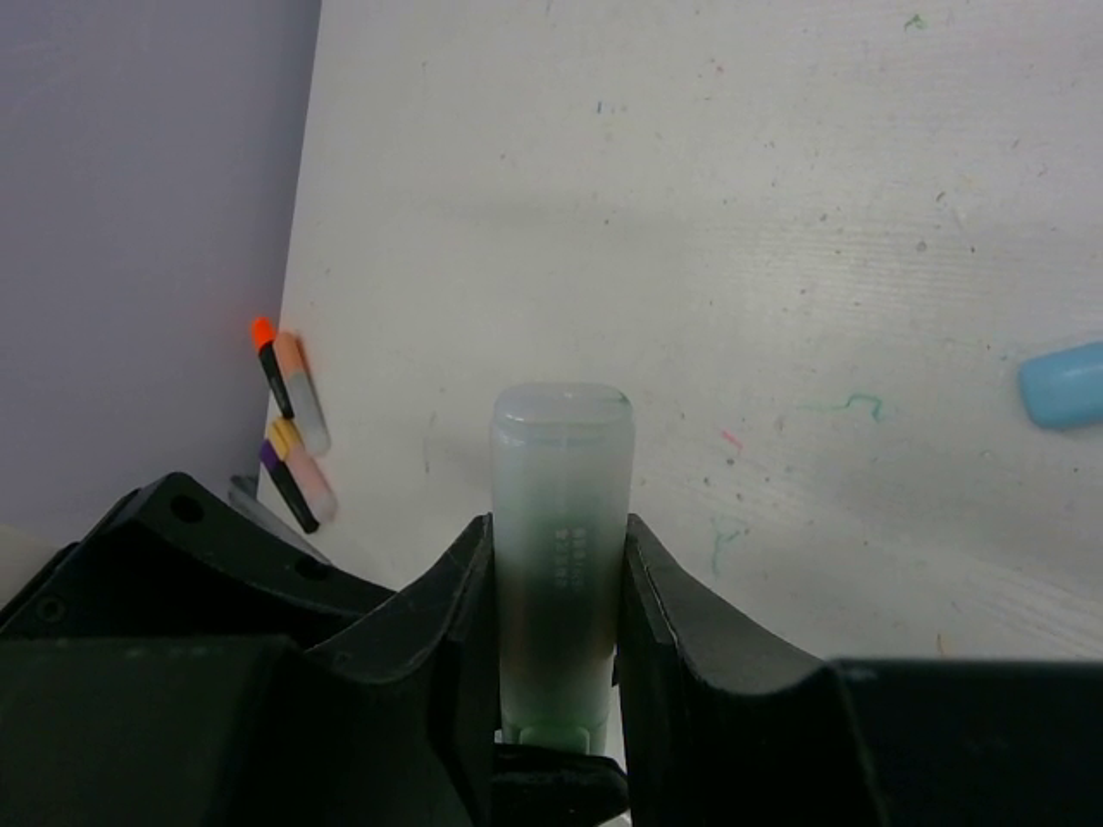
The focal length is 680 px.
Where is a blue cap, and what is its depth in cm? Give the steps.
Location: (1059, 383)
Edge pixels: (1058, 353), (1072, 425)
Apparent span = √((1072 - 1058)² + (425 - 353)²) = 73 px
Real span ≈ 2.3 cm
Depth = focal length × real span / apparent span = 680 × 2.3 / 73 = 21.4 cm
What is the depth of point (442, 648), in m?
0.079
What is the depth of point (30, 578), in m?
0.141
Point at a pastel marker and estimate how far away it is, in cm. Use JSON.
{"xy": [285, 440], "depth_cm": 59.6}
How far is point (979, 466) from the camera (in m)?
0.239
